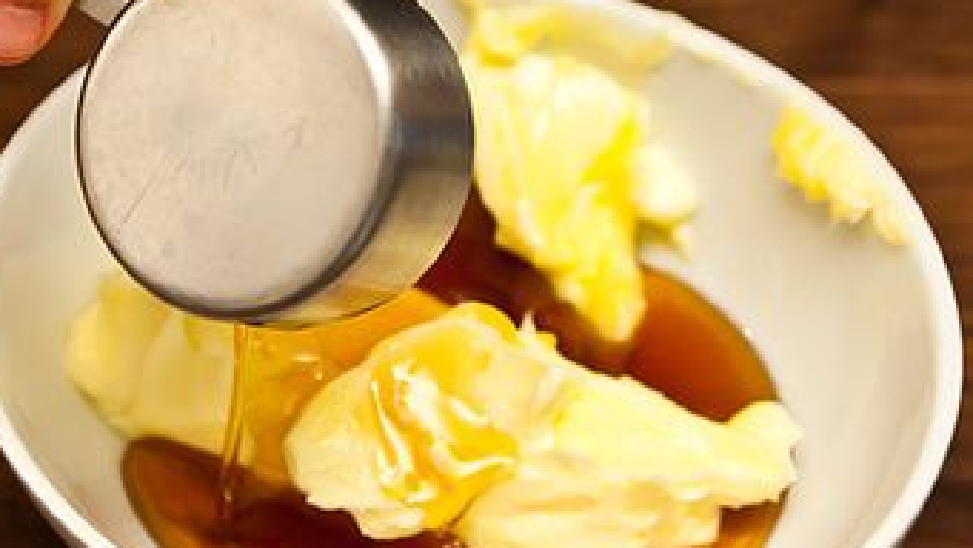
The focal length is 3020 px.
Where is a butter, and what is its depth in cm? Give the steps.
Position in the image: (526, 452)
Endpoints: (298, 423), (788, 480)
Span in pixels = sqrt((788 - 298)^2 + (480 - 423)^2) = 493 px
Real span: about 8.7 cm
Distance = focal length * real span / span in pixels = 3020 * 8.7 / 493 = 53.3 cm
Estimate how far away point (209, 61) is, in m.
0.475
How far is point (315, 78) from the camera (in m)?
0.468
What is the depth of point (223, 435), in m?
0.545
